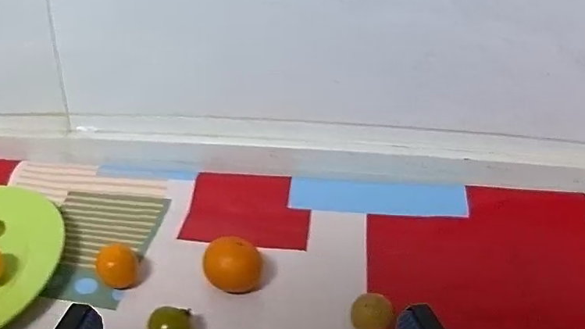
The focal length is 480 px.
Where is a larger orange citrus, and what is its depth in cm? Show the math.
Position in the image: (233, 264)
Opposite edges: (202, 260), (264, 270)
Apparent span = √((264 − 202)² + (270 − 260)²) = 63 px
Physical span ≈ 4.3 cm
Depth = focal length × physical span ÷ apparent span = 480 × 4.3 ÷ 63 = 32.8 cm
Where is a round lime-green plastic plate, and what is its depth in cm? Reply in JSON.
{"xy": [24, 272], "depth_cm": 33.6}
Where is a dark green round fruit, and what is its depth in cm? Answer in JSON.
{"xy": [171, 327], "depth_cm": 28.2}
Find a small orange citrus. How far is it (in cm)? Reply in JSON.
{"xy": [116, 264], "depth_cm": 33.0}
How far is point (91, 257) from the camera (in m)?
0.37
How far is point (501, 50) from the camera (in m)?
0.36
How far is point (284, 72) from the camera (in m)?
0.41
